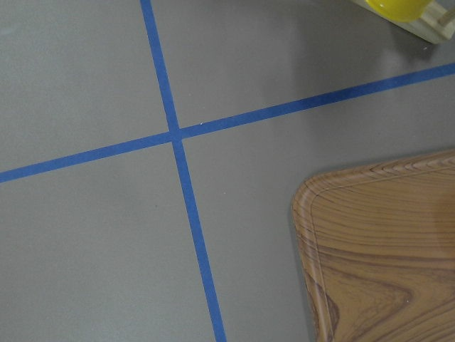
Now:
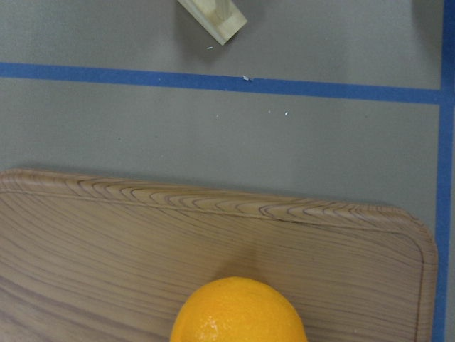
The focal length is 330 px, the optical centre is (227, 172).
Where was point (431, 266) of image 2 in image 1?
out of view
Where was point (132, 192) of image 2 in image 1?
[413, 165]
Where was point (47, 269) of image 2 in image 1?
[369, 235]
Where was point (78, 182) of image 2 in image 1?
[370, 170]
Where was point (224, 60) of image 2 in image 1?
[438, 54]
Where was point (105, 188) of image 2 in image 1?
[392, 168]
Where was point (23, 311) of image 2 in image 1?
[361, 269]
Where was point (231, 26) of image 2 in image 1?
[450, 28]
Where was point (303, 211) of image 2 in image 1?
out of view
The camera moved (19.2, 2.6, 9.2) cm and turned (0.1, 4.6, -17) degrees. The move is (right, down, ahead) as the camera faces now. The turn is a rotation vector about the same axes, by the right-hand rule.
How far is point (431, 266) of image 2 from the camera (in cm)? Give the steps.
Same point in image 1: out of view, so can't triangulate
Estimated depth: about 20.7 cm
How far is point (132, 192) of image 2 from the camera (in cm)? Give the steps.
Same point in image 1: (413, 165)
Lens distortion: small
Corrected for the turn = (413, 165) rotated by (-0.1, -4.6, 17) degrees = (374, 215)
Parallax in x = 374 - 132 = 242 px
Pixels from centre = 374 - 227 = 147 px
Depth = (focal length * move right - pixels from centre * move ahead) / parallax = (330 * 19.2 - 147 * 9.2) / 242 = (6336 - 1352.4) / 242 = 4983.6 / 242 = 20.6 cm
